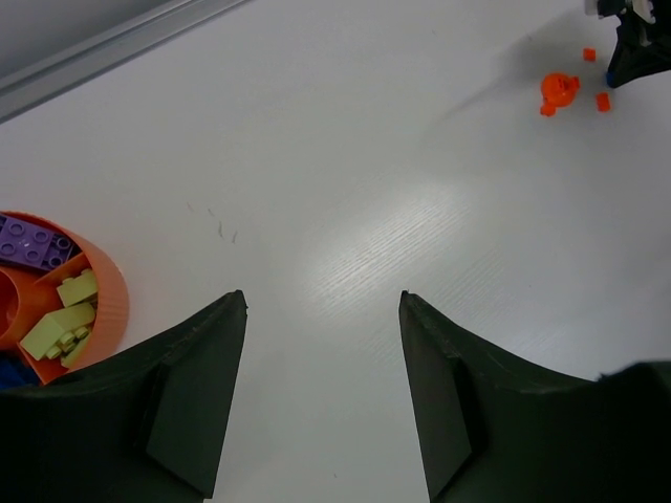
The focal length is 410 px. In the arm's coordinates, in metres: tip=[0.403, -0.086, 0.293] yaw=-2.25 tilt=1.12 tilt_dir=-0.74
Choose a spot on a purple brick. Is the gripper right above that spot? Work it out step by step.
Purple brick: pixel (28, 245)
Spot straight below the gripper: (298, 335)
Offset right in the image: about -0.212 m
Offset up in the image: about 0.062 m
Image right, in the arm's axes = (cos(yaw), sin(yaw)) = (cos(-2.25), sin(-2.25)) = (-0.628, -0.778)
Image up, in the arm's axes = (-sin(yaw), cos(yaw)) = (0.778, -0.628)
Move = offset right * image right + offset up * image up = -0.212 * (-0.628, -0.778) + 0.062 * (0.778, -0.628) = (0.181, 0.126) m
Target = tip + move = (0.403, -0.086) + (0.181, 0.126) = (0.584, 0.040) m
Distance to move = sqrt(0.181^2 + 0.126^2) = 0.221 m
Lined up (within 0.02 m)? 0.221 >= 0.02, so no
